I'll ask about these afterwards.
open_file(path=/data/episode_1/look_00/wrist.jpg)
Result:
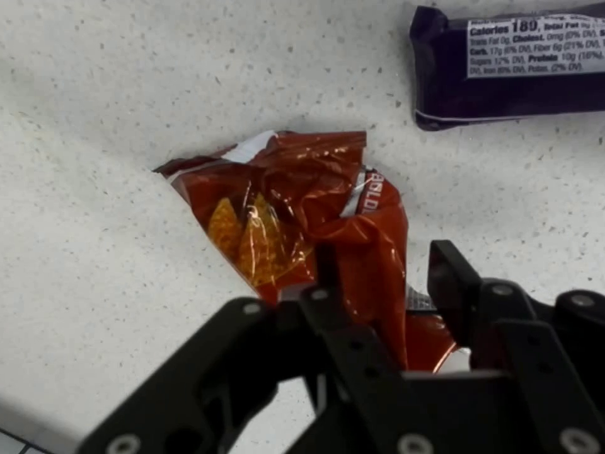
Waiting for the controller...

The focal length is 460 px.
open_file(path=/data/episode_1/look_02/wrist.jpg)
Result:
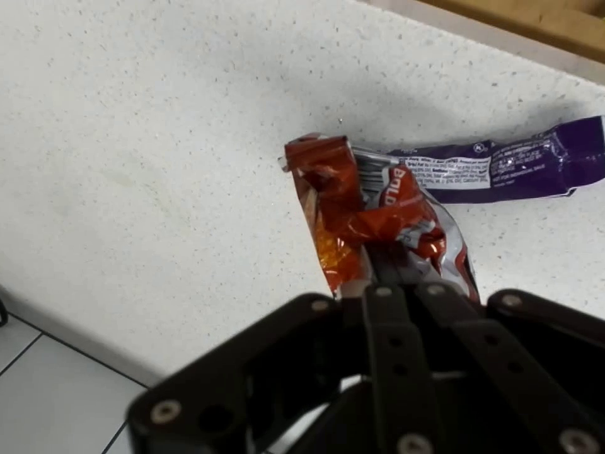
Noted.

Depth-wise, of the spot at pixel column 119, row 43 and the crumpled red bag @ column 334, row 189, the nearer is the crumpled red bag @ column 334, row 189.
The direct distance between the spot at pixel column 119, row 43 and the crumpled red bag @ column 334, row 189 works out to 10 inches.
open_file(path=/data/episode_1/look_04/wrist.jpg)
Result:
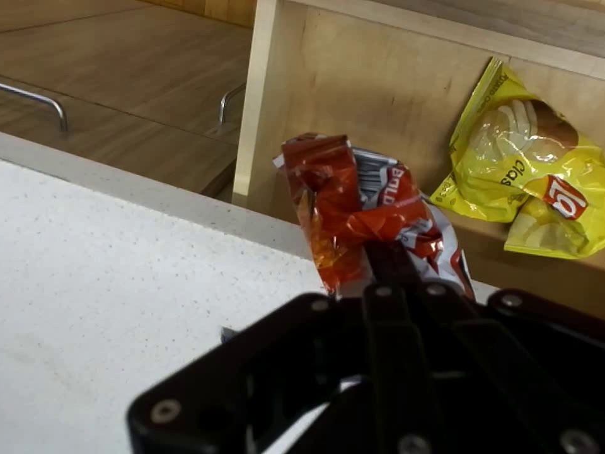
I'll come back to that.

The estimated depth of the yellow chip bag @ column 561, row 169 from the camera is 14 inches.
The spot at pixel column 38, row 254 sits 14 inches from the camera.
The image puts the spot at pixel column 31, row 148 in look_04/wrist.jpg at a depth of 14 inches.
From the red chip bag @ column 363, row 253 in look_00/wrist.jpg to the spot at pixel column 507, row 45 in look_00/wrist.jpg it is 4 inches.
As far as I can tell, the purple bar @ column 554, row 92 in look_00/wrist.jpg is 6 inches from the camera.
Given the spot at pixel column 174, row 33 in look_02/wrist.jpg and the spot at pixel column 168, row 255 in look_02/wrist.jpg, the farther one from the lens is the spot at pixel column 168, row 255 in look_02/wrist.jpg.
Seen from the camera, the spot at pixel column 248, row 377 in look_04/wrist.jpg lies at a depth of 4 inches.
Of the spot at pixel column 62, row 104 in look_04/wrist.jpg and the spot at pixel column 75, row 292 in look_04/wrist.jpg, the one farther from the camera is the spot at pixel column 62, row 104 in look_04/wrist.jpg.
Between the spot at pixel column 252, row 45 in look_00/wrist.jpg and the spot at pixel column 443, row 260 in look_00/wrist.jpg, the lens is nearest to the spot at pixel column 443, row 260 in look_00/wrist.jpg.
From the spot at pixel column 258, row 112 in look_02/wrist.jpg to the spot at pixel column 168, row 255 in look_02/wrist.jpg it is 8 inches.
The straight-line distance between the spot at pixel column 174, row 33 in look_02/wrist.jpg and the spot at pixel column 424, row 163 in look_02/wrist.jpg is 7 inches.
